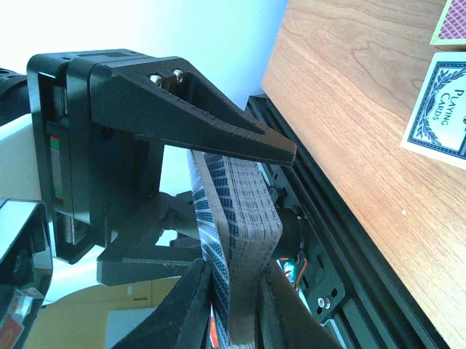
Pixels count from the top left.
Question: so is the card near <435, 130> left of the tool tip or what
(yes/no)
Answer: No.

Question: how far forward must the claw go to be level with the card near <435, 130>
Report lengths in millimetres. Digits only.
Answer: 104

